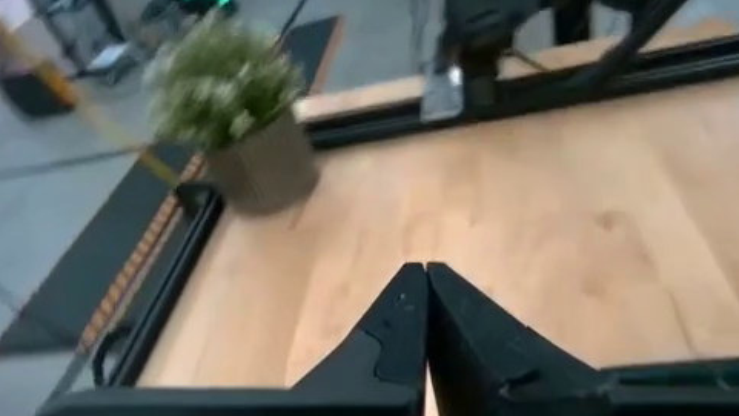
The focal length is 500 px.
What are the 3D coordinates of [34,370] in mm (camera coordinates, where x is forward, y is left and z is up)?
(1805, 1201, -584)

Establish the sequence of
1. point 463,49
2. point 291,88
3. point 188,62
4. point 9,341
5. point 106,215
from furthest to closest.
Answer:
point 106,215, point 9,341, point 463,49, point 291,88, point 188,62

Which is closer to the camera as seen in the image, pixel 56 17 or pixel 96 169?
pixel 96 169

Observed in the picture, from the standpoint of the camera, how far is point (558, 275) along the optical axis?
0.439m

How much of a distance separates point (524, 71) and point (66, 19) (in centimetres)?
483.6

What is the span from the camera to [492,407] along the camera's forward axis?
0.063 metres

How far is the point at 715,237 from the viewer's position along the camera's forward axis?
420 millimetres

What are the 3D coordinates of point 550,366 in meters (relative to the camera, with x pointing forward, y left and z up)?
(0.062, -0.023, -0.020)

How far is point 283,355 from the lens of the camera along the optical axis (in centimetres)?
46.5

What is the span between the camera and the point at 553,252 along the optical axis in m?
0.460

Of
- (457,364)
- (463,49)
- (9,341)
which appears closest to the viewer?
(457,364)

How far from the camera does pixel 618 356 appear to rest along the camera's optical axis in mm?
368

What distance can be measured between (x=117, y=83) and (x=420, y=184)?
165.55 inches

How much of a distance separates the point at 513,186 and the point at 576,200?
70mm

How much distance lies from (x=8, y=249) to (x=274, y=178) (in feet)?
8.509

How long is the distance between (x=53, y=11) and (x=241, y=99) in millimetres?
4699

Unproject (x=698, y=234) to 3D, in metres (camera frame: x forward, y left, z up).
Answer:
(0.428, -0.291, -0.023)

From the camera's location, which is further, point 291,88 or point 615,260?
point 291,88

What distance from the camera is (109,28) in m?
4.290

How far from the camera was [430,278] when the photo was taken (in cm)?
9.6

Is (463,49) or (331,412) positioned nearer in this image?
(331,412)

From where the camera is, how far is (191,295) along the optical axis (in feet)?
1.853

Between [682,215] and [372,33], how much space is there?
2977 mm
